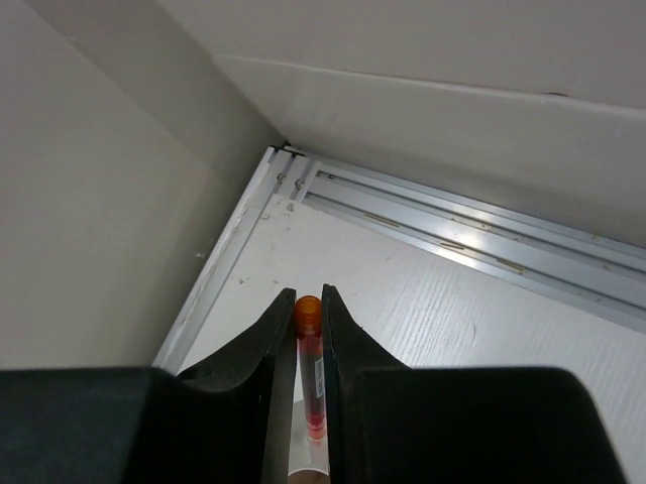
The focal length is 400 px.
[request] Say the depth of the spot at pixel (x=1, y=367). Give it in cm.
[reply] roughly 36.2 cm
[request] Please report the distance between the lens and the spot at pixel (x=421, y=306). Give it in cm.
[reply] roughly 37.3 cm
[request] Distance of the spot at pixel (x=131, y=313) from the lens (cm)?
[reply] roughly 46.1 cm
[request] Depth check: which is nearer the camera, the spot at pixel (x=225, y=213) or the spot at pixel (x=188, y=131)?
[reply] the spot at pixel (x=188, y=131)
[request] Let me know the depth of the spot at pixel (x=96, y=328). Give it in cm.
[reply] roughly 42.9 cm
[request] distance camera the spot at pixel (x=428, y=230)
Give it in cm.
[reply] roughly 40.9 cm
